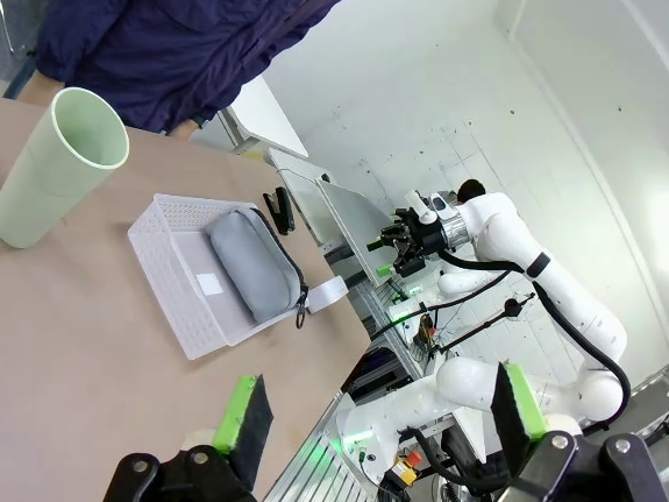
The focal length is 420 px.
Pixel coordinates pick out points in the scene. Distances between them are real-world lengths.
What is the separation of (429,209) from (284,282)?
0.370m

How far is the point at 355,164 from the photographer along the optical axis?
10.054ft

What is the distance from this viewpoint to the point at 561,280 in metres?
0.732

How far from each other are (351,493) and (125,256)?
0.716m

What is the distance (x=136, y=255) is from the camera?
516 millimetres

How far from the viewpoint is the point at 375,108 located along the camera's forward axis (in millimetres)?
3022

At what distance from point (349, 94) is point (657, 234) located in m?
2.370

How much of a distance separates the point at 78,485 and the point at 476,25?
343.8cm

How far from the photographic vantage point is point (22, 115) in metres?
0.424

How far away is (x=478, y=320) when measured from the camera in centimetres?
289.3

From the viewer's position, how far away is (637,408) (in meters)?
2.419

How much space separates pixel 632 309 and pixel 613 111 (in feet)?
4.989

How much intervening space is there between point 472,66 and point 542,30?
0.659 metres

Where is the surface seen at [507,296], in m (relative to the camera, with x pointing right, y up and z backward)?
(1.253, -0.324, -2.849)

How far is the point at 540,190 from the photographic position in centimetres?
279.4

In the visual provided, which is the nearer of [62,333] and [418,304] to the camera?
[62,333]

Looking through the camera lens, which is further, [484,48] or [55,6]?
[484,48]

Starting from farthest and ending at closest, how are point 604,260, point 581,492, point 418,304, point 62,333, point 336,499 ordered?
1. point 604,260
2. point 418,304
3. point 336,499
4. point 62,333
5. point 581,492

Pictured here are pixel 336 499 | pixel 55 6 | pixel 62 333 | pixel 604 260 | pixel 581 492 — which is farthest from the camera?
pixel 604 260

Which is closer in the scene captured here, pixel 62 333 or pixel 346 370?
pixel 62 333

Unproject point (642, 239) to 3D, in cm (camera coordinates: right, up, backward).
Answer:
(218.0, 10.3, -242.2)

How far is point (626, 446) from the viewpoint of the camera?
0.079m

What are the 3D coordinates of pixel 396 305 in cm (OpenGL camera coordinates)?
(30.1, -26.8, -202.6)
